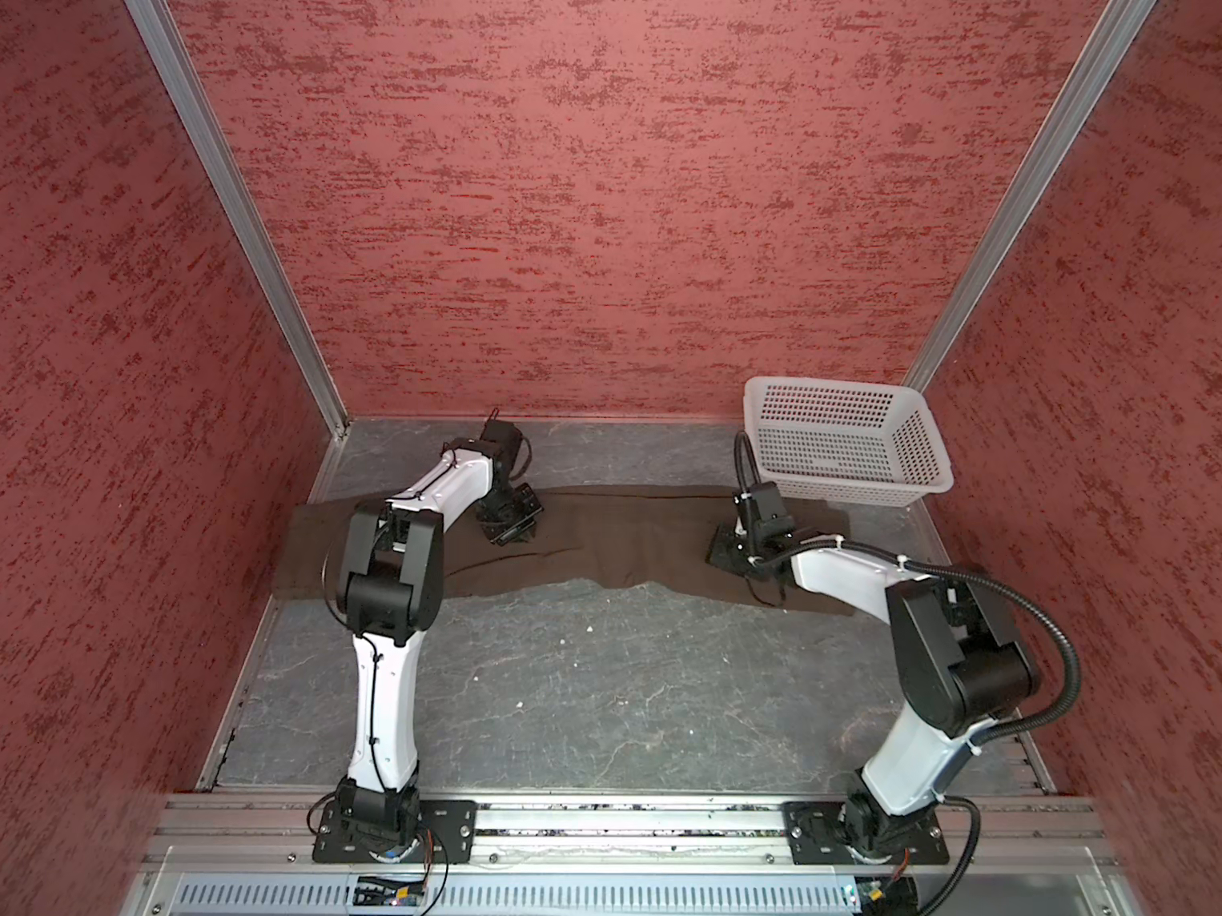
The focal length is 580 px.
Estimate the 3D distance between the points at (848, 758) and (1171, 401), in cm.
59.7
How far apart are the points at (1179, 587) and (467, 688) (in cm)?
91.1
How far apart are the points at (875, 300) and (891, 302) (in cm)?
2.9
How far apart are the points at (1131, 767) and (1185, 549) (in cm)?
28.8
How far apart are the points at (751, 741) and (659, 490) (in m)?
0.49
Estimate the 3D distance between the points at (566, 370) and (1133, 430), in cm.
86.5
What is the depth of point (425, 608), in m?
0.60
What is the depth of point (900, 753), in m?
0.60
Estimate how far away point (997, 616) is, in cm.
50.8
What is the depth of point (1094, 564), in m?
0.78
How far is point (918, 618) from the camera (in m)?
0.50
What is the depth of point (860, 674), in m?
0.90
